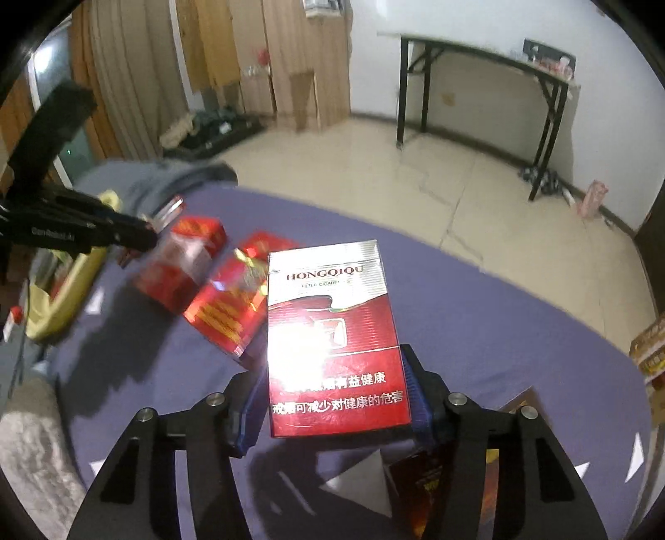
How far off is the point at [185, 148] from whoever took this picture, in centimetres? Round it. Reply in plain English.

The z-distance from the camera to the point at [185, 148] is 139 centimetres.

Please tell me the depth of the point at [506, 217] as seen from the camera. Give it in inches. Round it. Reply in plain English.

The depth of the point at [506, 217] is 37 inches.

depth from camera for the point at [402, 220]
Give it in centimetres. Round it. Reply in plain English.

The range from the camera to the point at [402, 220] is 97 centimetres.

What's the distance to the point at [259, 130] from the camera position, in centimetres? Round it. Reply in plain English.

In camera coordinates, the point at [259, 130] has a depth of 160 centimetres.

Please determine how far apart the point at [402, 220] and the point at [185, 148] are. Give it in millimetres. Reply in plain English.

distance from the point at [402, 220] to the point at [185, 148] is roughly 1515 millimetres

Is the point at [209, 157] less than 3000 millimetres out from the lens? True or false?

True.

